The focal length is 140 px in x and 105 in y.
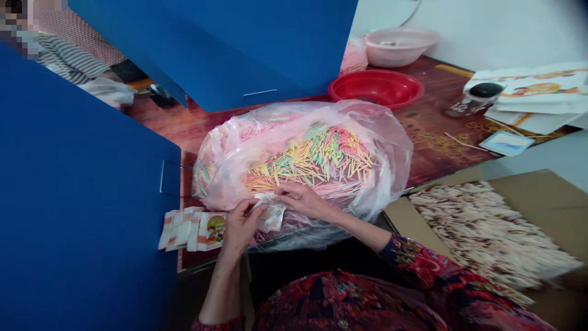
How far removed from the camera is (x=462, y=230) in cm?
44.2

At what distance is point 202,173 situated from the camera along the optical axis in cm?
39.2

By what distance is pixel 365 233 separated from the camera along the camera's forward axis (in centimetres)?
25.7

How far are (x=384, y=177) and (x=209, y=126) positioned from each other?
70.7cm

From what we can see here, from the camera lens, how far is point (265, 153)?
41.1 centimetres

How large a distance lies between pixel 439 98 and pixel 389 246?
2.502 feet

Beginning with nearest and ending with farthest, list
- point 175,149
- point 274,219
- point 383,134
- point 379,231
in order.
point 379,231
point 274,219
point 383,134
point 175,149

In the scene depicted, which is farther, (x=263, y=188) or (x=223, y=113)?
(x=223, y=113)

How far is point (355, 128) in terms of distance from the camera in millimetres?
452

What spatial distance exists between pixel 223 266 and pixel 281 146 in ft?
1.21

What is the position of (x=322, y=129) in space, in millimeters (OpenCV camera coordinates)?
(105, -150, 460)

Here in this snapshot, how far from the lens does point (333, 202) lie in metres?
0.39

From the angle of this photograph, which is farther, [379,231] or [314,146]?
[314,146]

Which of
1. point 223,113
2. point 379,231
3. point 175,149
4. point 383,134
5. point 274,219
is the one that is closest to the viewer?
point 379,231

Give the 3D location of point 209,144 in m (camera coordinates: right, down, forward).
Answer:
(-0.242, -0.083, 0.433)

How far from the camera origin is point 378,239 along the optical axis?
0.25 m

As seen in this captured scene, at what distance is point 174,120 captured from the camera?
2.307ft

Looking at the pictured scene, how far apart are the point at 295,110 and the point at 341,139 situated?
0.20 metres

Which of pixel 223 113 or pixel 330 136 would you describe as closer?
pixel 330 136

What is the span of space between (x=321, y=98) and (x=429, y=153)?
0.51 metres

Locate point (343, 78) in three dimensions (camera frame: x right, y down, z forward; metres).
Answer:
(0.211, -0.449, 0.560)

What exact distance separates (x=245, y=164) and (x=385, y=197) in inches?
14.72

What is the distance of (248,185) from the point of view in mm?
411
